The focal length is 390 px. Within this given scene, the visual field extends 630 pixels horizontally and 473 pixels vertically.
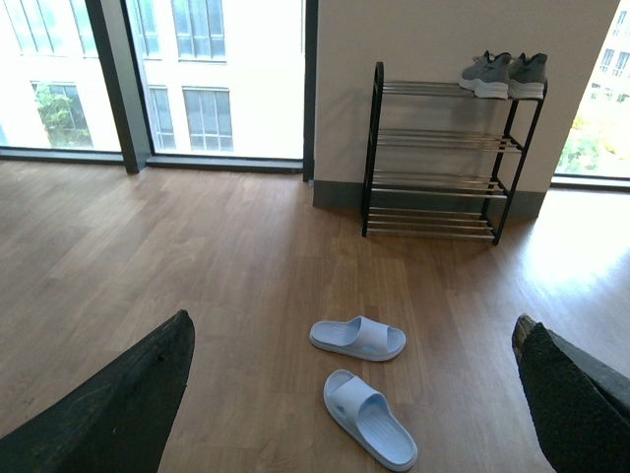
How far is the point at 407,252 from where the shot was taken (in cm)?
115.8

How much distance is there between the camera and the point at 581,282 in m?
1.042

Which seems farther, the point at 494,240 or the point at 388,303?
the point at 494,240

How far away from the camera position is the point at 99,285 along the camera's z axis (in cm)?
101.4

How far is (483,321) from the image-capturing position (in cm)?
91.0

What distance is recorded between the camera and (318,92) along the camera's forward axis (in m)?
1.195

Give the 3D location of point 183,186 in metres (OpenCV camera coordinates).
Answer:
(-0.521, -0.219, 1.560)

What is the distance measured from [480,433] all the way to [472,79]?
879 millimetres

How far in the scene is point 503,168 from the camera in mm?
1300

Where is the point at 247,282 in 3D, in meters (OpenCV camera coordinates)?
(-0.175, 0.105, 1.028)

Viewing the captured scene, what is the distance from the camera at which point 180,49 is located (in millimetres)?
1673

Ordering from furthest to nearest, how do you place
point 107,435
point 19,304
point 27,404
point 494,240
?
point 494,240, point 19,304, point 27,404, point 107,435

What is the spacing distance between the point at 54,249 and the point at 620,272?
5.337 feet

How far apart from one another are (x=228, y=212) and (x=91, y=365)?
0.703 m

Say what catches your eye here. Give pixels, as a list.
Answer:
- shoe rack (438, 137)

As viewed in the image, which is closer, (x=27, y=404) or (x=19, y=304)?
(x=27, y=404)

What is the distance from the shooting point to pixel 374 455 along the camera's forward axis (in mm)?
628

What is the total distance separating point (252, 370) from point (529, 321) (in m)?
0.748
